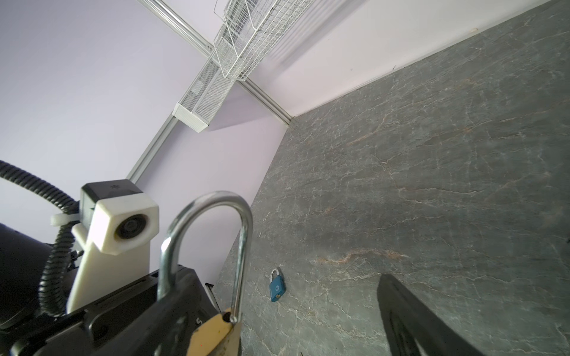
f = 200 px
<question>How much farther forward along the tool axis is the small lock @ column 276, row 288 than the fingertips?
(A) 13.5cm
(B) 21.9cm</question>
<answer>B</answer>
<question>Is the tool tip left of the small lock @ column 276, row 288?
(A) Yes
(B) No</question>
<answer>B</answer>
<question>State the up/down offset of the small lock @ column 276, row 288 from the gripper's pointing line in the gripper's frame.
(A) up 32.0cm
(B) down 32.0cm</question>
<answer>B</answer>
